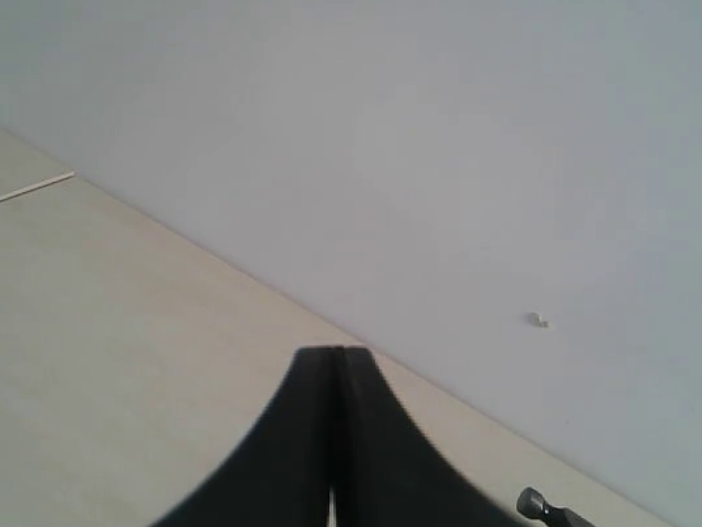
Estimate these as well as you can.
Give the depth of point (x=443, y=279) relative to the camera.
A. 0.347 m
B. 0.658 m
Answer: B
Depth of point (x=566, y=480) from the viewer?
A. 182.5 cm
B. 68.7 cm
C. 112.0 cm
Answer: B
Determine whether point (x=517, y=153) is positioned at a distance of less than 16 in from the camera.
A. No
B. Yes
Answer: A
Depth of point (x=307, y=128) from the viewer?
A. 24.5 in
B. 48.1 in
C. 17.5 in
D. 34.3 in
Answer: A
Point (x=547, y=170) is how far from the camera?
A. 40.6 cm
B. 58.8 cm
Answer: B
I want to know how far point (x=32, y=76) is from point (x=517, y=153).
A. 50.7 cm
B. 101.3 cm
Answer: A
